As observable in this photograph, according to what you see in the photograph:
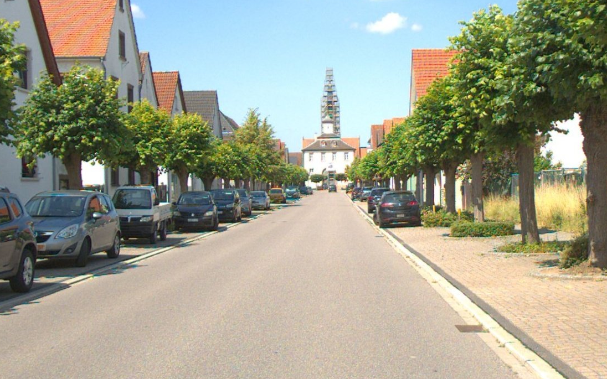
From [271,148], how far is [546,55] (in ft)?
219

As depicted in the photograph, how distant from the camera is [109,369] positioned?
316 inches

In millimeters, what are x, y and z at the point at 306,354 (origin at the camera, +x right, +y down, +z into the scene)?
(31, 1468, 8338)

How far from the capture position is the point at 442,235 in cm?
2778

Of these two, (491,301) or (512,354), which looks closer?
(512,354)

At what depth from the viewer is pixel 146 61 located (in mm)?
51389

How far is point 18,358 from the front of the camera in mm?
9058

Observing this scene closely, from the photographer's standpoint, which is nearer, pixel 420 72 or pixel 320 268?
pixel 320 268

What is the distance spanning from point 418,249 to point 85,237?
27.6 feet

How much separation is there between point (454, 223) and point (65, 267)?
12.0 meters

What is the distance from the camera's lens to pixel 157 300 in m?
13.2

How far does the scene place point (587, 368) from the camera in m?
7.56

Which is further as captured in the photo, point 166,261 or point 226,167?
point 226,167

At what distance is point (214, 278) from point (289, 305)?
4.29 metres

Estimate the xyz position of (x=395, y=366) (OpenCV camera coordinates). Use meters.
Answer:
(0.82, 1.51, 7.94)

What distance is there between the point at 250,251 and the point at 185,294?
31.8 feet

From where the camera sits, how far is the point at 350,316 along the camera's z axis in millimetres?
10850

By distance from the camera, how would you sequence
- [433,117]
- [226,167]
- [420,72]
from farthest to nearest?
[420,72] > [226,167] > [433,117]

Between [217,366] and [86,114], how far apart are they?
60.0 feet

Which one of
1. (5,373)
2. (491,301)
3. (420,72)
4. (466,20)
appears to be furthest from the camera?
(420,72)

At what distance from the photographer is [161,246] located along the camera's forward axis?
27.4 m

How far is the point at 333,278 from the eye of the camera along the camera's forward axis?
51.4 feet

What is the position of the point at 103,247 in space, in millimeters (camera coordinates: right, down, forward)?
(-4600, 1265, 20905)
